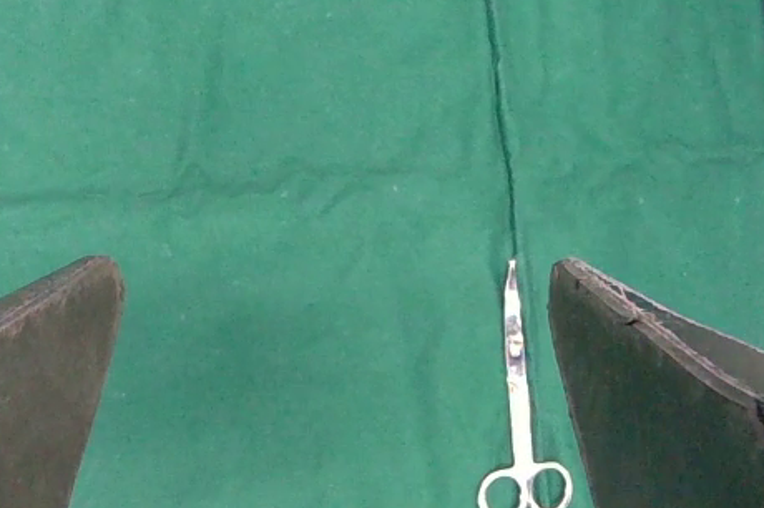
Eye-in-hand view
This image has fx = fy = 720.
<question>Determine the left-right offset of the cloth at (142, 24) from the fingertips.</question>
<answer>Left: 3.7 inches</answer>
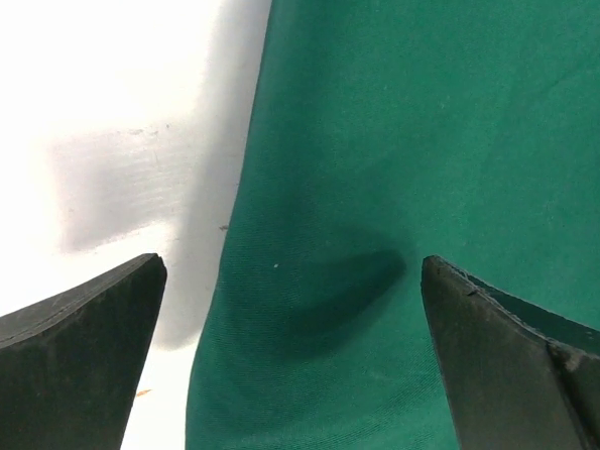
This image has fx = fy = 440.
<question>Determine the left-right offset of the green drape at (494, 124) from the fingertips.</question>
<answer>Right: 3.8 inches</answer>
